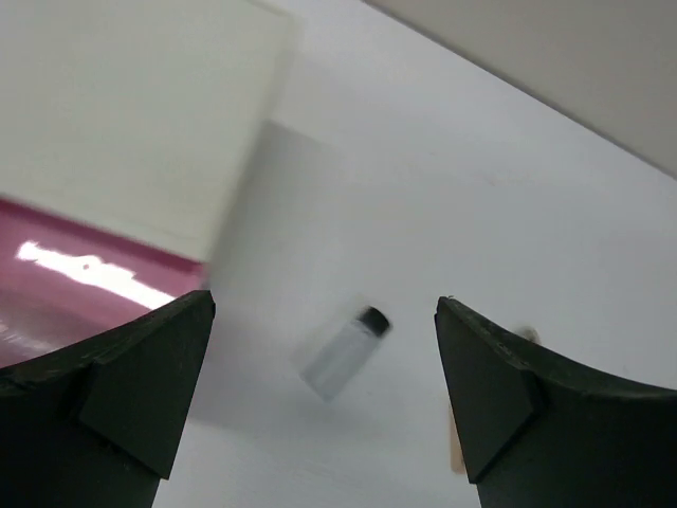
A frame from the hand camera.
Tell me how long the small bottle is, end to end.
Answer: 9.4 centimetres
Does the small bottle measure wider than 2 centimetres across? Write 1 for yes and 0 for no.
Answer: 1
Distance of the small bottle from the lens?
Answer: 39.5 centimetres
